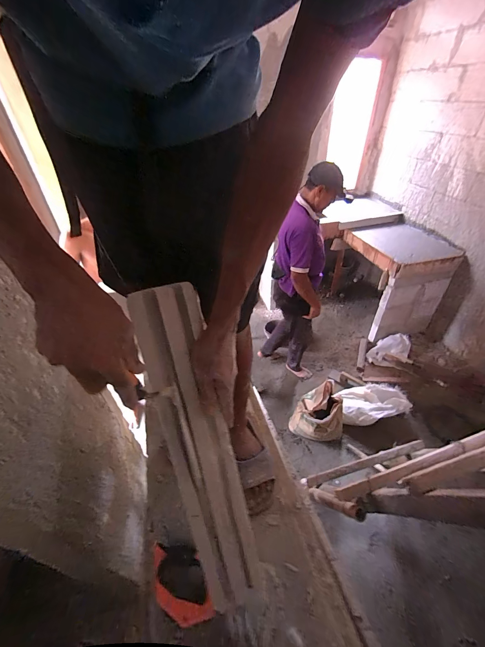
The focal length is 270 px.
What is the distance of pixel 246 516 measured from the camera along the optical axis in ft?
1.596

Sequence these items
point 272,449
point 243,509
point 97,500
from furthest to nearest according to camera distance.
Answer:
point 97,500
point 272,449
point 243,509

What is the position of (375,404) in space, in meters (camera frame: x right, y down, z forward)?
(1.011, 0.615, 2.078)

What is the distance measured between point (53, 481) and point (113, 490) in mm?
456

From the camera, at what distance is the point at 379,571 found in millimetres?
1487

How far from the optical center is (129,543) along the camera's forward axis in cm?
134.9

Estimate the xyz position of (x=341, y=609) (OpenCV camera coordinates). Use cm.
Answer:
(20.8, 59.8, 57.3)

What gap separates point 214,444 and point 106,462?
0.969m

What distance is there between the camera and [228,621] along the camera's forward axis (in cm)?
55.9

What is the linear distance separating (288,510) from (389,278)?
7.385 feet

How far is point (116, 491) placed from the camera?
1181 mm

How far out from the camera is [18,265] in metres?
0.257

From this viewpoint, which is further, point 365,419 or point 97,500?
point 365,419

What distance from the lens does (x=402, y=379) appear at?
238.2cm

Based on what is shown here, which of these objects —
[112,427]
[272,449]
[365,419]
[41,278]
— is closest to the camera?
[41,278]

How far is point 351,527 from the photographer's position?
5.270 feet

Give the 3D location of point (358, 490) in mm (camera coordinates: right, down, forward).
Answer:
(410, 589, 968)

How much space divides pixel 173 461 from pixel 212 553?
0.676 ft

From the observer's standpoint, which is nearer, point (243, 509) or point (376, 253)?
point (243, 509)

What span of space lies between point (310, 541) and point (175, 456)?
0.473m

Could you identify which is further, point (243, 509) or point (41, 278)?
point (243, 509)

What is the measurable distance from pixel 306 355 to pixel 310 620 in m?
2.218

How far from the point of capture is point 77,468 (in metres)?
0.919
